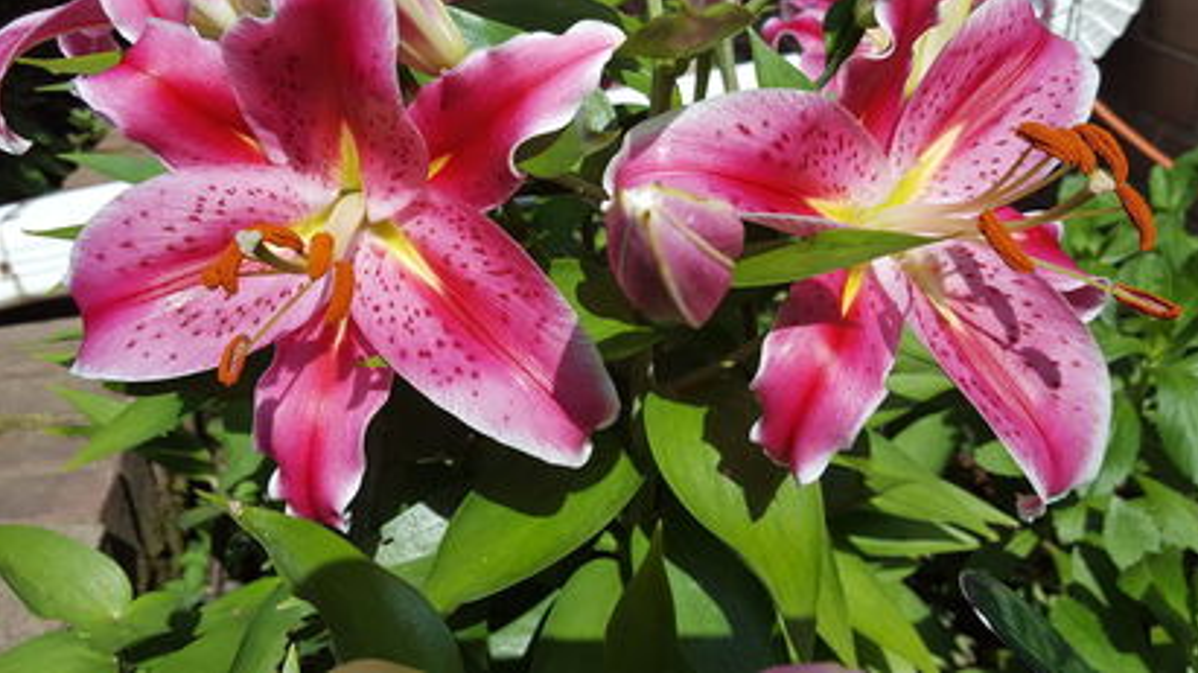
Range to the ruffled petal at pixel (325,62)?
52.2 cm
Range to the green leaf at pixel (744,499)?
56.3 cm
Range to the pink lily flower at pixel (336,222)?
56.4 cm
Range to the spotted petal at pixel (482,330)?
53.2 cm
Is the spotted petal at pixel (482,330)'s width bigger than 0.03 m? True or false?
true
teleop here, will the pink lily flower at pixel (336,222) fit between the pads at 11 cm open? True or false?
false
